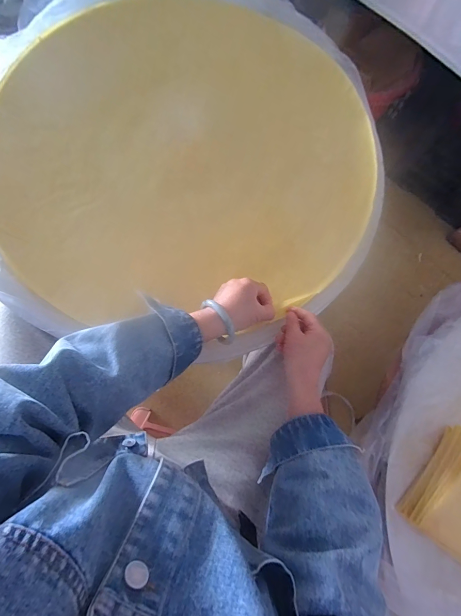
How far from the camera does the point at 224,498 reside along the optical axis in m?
0.42

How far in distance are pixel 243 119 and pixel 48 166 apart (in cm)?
35.7

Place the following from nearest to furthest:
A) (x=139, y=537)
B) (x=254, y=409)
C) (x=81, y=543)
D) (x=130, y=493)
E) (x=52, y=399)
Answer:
(x=81, y=543)
(x=139, y=537)
(x=130, y=493)
(x=52, y=399)
(x=254, y=409)

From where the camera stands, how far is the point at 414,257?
113.0 cm

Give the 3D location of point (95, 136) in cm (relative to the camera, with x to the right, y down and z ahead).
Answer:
(-23.7, -29.9, 53.5)

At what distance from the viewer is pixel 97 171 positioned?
52.7 centimetres

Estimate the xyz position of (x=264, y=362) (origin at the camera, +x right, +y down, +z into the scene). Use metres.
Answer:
(0.057, 0.093, 0.523)

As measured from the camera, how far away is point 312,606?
0.25m

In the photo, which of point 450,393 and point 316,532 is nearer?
point 316,532

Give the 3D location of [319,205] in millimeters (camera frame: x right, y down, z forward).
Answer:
(155, -179, 549)

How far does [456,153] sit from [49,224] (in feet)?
4.00

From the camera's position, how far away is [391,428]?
52.0cm

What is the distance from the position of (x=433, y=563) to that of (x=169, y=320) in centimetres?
55.1

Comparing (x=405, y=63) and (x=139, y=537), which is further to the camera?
(x=405, y=63)

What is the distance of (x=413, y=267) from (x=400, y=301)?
0.481ft

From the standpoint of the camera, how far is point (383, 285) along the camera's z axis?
3.635 feet

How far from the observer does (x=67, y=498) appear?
210mm

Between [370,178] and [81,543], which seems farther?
[370,178]

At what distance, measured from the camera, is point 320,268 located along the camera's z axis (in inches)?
20.37

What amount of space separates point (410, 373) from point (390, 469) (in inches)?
6.35

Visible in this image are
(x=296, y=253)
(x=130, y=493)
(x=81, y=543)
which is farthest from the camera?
(x=296, y=253)

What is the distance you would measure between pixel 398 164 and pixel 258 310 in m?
1.11

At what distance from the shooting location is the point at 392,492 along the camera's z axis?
50.6 centimetres
